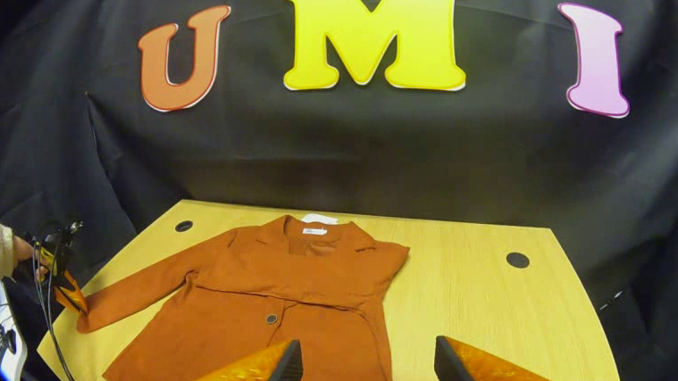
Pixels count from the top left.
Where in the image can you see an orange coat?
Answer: (298, 310)
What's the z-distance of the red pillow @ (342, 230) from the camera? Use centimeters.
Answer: I'd need a view that shows the red pillow, and this one doesn't.
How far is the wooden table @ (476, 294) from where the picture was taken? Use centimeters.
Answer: 44.9 cm
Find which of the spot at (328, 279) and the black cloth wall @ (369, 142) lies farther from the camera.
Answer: The black cloth wall @ (369, 142)
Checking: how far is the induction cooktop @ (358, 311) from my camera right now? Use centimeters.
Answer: The camera can't see the induction cooktop from here.
